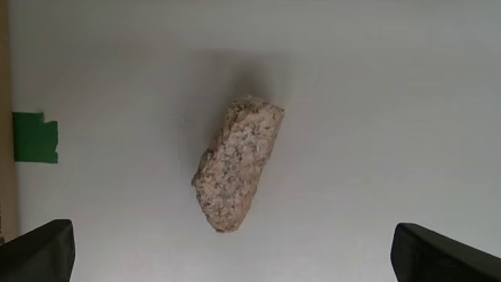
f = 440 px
[INFO] the rock max extent: 6 cm
[INFO] the rock camera depth: 19 cm
